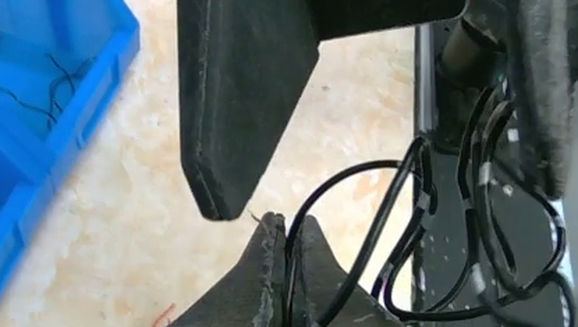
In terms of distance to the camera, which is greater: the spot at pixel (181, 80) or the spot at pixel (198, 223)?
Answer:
spot at pixel (198, 223)
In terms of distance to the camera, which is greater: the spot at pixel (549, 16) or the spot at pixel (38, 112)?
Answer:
spot at pixel (38, 112)
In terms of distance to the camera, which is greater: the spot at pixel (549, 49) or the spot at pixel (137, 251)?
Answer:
spot at pixel (137, 251)
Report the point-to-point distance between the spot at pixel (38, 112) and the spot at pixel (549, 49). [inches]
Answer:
18.7
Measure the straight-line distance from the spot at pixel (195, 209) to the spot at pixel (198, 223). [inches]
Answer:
0.5
